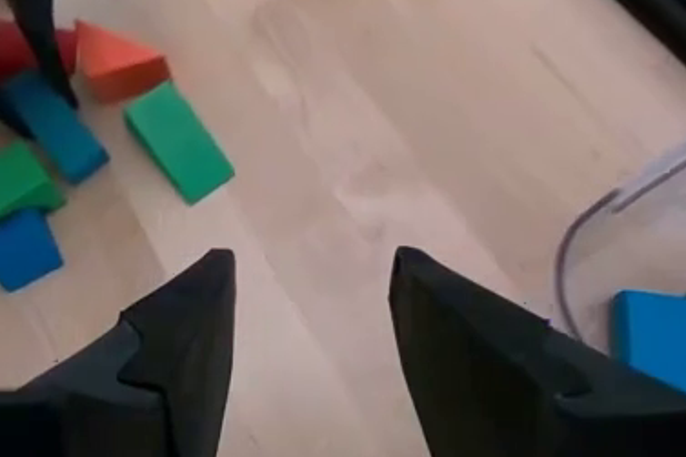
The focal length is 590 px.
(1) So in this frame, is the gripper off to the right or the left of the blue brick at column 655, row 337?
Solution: left
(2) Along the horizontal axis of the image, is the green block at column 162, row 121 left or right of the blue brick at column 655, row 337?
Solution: left
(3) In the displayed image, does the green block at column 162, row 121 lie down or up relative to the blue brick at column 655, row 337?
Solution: up
